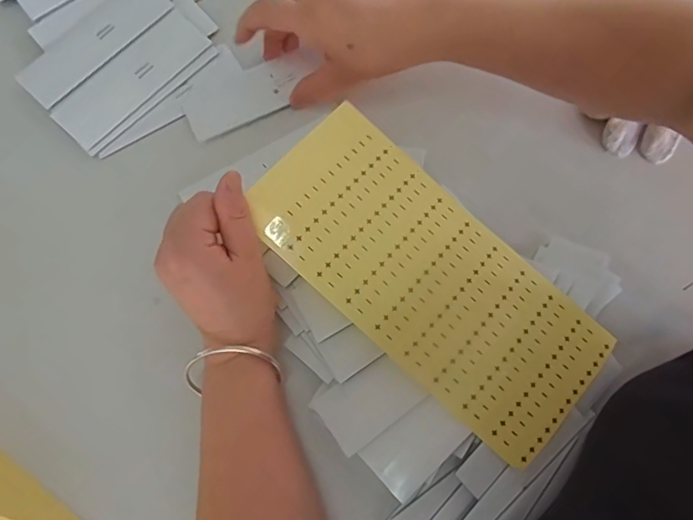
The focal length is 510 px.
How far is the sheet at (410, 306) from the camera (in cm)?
33.7
